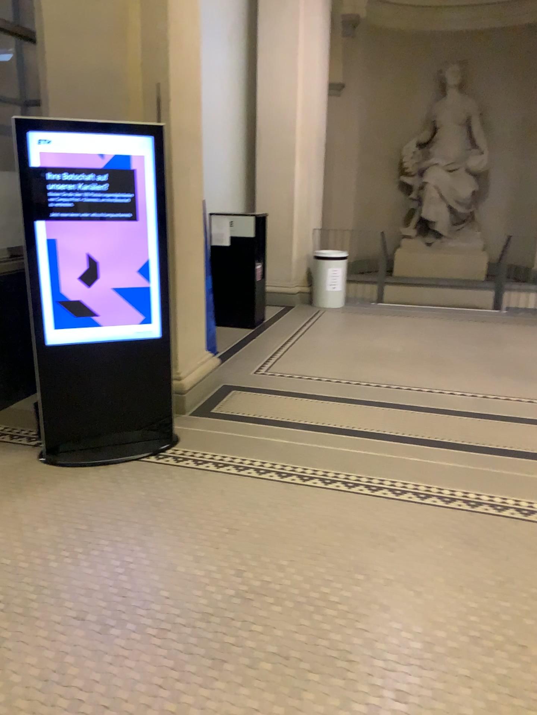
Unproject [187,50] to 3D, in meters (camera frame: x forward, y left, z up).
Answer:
(3.79, 0.51, 1.91)

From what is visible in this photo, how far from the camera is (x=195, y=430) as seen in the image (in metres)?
3.79

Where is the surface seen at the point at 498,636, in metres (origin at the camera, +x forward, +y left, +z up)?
(2.09, -0.81, -1.01)

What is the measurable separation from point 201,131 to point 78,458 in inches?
110

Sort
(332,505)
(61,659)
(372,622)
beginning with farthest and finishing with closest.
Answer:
(332,505)
(372,622)
(61,659)

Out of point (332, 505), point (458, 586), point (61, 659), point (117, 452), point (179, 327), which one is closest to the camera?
point (61, 659)

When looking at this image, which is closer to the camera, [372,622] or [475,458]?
[372,622]

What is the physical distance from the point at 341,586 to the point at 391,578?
8.5 inches

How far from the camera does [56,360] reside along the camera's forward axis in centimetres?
325

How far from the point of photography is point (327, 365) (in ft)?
16.3

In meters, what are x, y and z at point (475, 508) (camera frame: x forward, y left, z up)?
(2.93, -1.03, -0.78)

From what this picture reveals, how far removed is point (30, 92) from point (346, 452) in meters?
3.00

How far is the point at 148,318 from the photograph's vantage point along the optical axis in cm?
340

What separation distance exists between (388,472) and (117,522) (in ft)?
4.85

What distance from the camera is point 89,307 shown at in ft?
10.8

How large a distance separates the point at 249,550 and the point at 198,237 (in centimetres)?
239

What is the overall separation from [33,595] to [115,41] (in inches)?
118

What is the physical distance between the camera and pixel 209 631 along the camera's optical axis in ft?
6.86

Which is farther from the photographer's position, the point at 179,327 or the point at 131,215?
the point at 179,327

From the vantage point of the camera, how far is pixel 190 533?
2.67 metres

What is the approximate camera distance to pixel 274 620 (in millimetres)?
2148

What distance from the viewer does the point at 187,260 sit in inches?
161

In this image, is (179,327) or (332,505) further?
(179,327)
